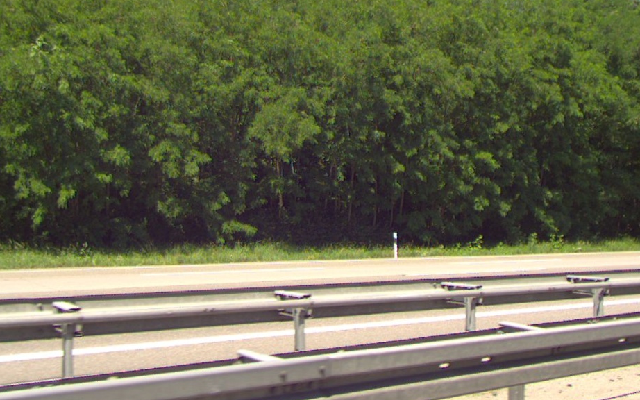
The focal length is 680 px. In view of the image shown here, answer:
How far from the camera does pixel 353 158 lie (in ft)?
116

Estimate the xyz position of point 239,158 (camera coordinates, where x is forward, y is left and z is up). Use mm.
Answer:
(30999, 3746, 1799)

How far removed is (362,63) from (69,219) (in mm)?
17456

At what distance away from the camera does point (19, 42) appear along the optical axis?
24515 mm

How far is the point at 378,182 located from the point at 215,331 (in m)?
32.7

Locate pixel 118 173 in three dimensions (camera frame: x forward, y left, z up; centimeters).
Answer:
(2720, 824, 101)

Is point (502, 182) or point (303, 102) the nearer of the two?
point (303, 102)

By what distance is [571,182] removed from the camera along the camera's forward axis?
156ft

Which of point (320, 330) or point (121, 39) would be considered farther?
point (121, 39)

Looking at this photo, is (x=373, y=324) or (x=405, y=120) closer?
(x=373, y=324)

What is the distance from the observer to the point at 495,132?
149 feet

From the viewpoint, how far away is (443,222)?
42.3m

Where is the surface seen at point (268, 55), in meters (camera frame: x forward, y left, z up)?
(34.65, 2.71, 7.07)

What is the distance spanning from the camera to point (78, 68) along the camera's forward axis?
84.5 feet

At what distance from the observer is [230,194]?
1256 inches

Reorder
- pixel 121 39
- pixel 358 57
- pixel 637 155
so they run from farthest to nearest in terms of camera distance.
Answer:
1. pixel 637 155
2. pixel 358 57
3. pixel 121 39

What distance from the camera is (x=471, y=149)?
119 feet

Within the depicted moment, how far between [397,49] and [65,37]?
16761 mm

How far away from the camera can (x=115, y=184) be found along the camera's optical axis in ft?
104

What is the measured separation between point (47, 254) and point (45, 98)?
690 cm

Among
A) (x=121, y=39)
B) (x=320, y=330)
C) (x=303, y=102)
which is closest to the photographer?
(x=320, y=330)

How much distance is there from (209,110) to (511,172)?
1823 cm

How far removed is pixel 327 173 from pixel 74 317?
3074 cm
